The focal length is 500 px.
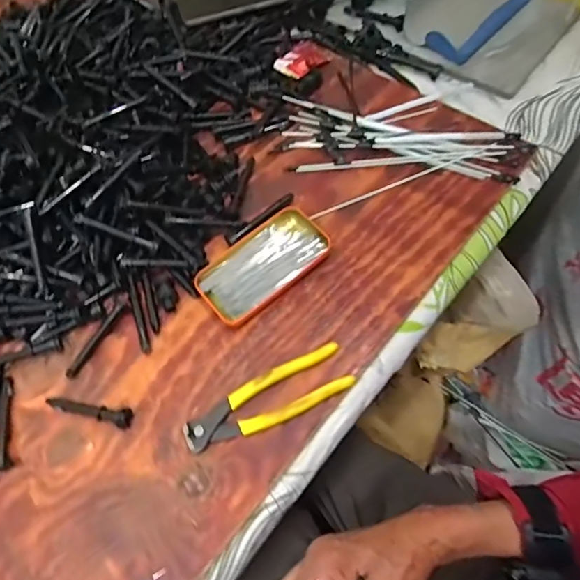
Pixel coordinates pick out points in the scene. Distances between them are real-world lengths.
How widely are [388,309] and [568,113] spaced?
350 mm

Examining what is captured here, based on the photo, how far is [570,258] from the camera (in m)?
0.781

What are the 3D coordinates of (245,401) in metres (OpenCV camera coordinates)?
(-0.044, 0.106, 0.488)

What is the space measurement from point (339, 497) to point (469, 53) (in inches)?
24.18

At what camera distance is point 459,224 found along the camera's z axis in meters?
0.562

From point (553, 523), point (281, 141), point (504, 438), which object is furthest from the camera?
point (504, 438)

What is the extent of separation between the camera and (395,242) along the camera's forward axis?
0.560m

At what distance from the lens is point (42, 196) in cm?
55.2

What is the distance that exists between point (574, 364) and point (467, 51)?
44.9cm

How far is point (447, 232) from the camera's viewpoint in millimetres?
561

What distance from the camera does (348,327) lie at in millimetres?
529

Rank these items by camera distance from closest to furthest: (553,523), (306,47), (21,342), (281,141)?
1. (553,523)
2. (21,342)
3. (281,141)
4. (306,47)

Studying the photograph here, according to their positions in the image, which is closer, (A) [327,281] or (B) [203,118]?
(A) [327,281]

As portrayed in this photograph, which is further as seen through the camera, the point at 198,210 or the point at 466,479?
the point at 466,479

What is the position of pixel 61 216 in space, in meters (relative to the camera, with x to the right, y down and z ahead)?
(-0.256, -0.083, 0.548)

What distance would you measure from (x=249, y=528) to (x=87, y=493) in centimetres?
15.4

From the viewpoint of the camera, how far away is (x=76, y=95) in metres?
0.665

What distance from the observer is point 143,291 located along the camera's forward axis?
21.74 inches

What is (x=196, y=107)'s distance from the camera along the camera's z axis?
646mm

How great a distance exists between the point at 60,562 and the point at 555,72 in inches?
31.10

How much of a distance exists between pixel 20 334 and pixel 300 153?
0.384 m

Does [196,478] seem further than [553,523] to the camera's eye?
Yes

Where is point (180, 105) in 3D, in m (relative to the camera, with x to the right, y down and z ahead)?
(-0.142, -0.238, 0.632)
